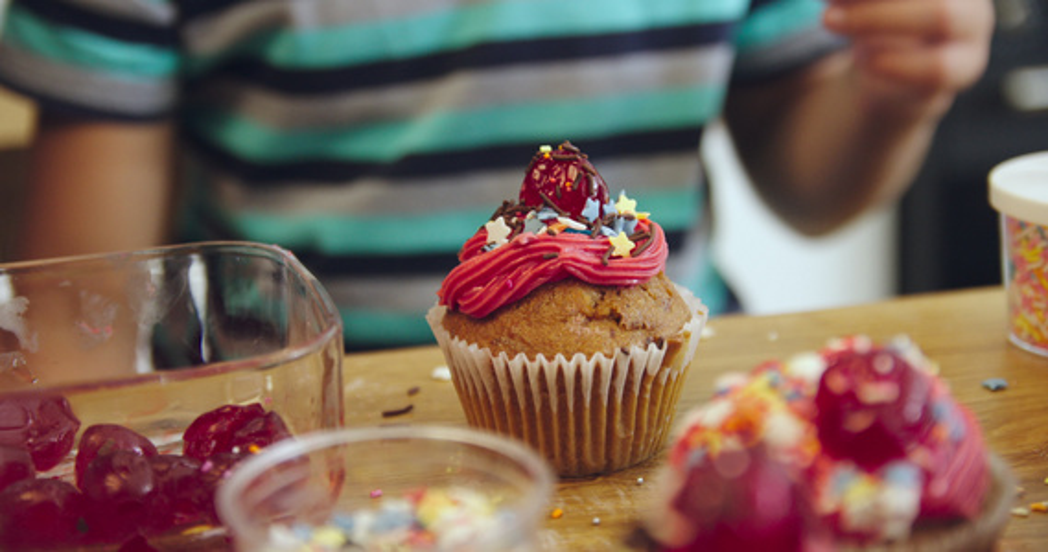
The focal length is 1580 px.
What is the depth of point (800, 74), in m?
0.628
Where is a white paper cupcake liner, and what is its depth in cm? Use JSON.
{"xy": [575, 396], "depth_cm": 42.0}
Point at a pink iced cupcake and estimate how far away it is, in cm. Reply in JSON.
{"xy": [568, 322], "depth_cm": 41.6}
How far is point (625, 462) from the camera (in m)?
0.424
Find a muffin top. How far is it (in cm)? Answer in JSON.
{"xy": [579, 319], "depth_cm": 41.6}
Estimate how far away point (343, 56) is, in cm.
57.8
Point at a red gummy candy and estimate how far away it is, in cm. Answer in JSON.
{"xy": [872, 407], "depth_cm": 31.6}
